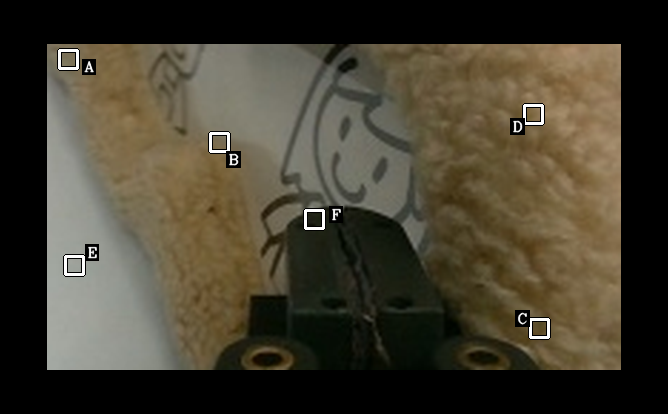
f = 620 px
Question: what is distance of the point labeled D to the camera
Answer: Looks like 3.3 inches.

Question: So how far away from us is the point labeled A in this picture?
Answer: Maybe 8.7 inches.

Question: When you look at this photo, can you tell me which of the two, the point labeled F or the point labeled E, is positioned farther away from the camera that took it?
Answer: The point labeled E is further.

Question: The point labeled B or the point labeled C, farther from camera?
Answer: That's the point labeled B.

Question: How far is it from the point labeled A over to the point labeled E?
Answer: Somewhere around 3.2 inches.

